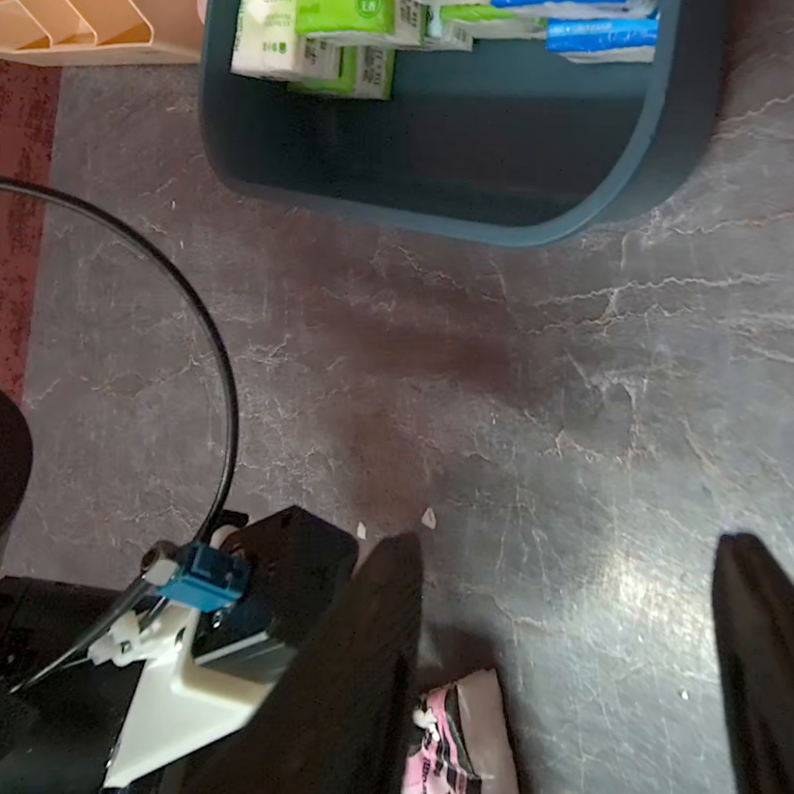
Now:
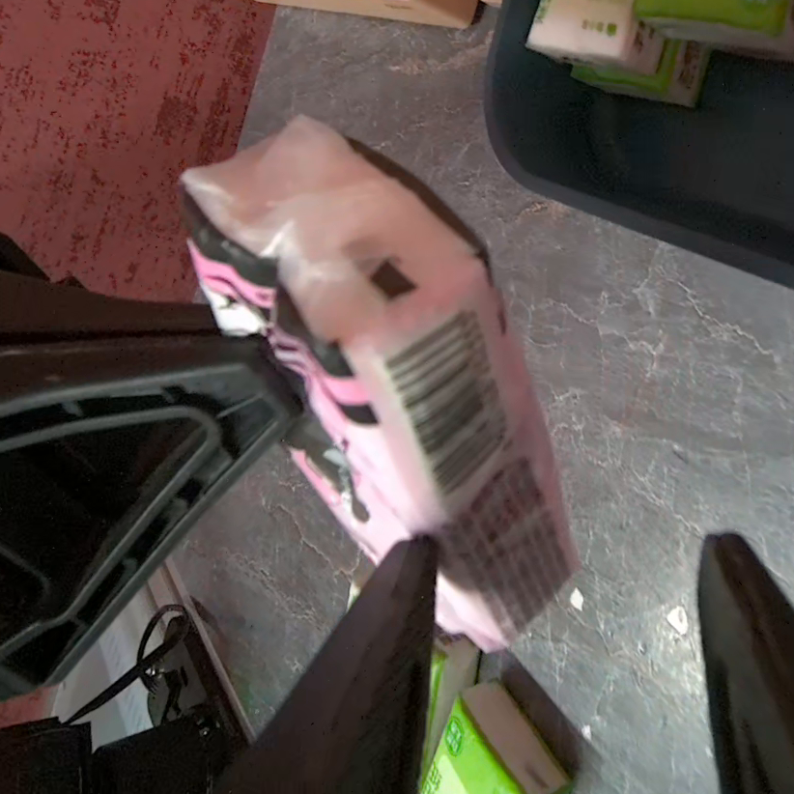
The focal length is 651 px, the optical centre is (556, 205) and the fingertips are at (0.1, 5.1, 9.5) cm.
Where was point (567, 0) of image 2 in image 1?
[251, 28]
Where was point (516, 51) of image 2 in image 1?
[222, 78]
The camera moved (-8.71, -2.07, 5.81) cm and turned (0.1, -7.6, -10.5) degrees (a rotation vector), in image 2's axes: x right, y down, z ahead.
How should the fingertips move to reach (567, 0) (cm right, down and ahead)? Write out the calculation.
In image 1: (251, 28)
Lens distortion: small
Corrected for the turn = (251, 28) rotated by (-0.1, 7.6, 10.5) degrees = (385, -5)
Shift in x = 385 - 567 = -182 px
Pixels from centre = 385 - 556 = -171 px
Depth = (focal length * move right - pixels from centre * move ahead) / shift = (651 * (-8.71) - (-171) * 5.81) / (-182) = (-5670.21 - (-993.51)) / (-182) = -4676.7 / (-182) = 25.7 cm
Right of the camera ~ 0.4 cm
Down from the camera ~ -7.5 cm
Offset = (right, down, depth) - fingertips = (0.4, -7.5, 25.7) - (0.1, 5.1, 9.5) = (0.3, -12.6, 16.2) cm
Is that point where the fingertips would close? no
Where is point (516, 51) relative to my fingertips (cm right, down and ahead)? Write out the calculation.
In image 1: (222, 78)
Lens distortion: small
Corrected for the turn = (222, 78) rotated by (-0.1, 7.6, 10.5) degrees = (351, 38)
Shift in x = 351 - 516 = -165 px
Pixels from centre = 351 - 556 = -205 px
Depth = (focal length * move right - pixels from centre * move ahead) / shift = (651 * (-8.71) - (-205) * 5.81) / (-165) = (-5670.21 - (-1191.05)) / (-165) = -4479.16 / (-165) = 27.1 cm
Right of the camera ~ -1.7 cm
Down from the camera ~ -6.0 cm
Offset = (right, down, depth) - fingertips = (-1.7, -6.0, 27.1) - (0.1, 5.1, 9.5) = (-1.8, -11.1, 17.6) cm
Is that point where the fingertips would close? no
